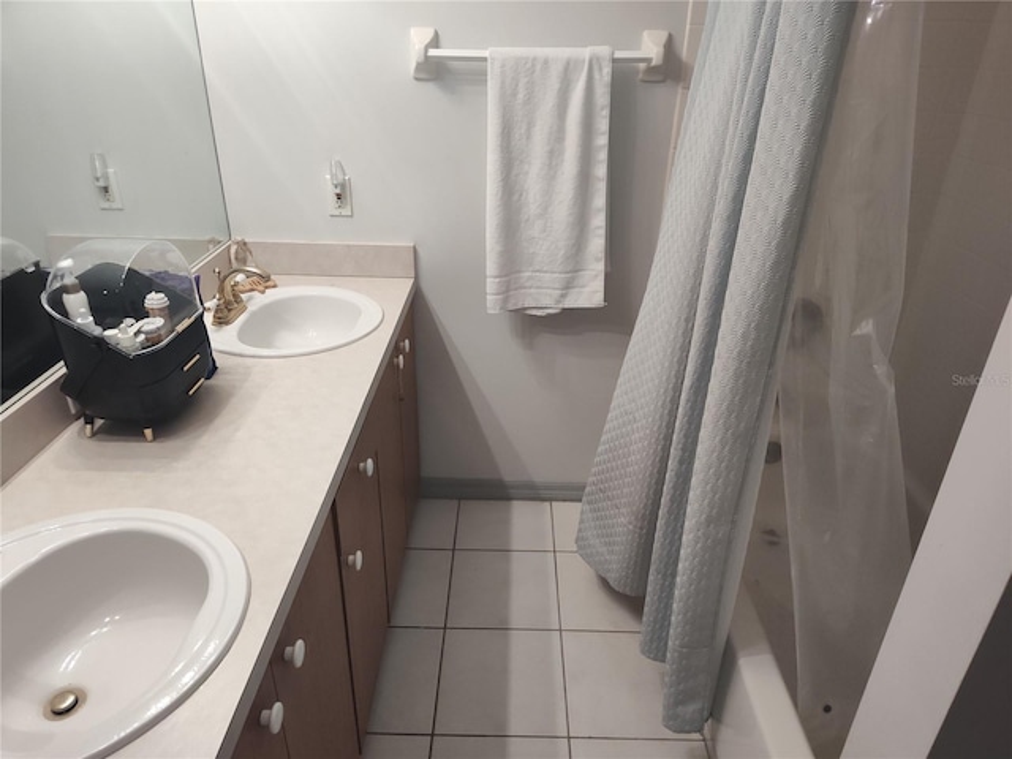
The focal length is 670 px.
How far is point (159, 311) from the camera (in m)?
1.16
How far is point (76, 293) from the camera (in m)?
1.12
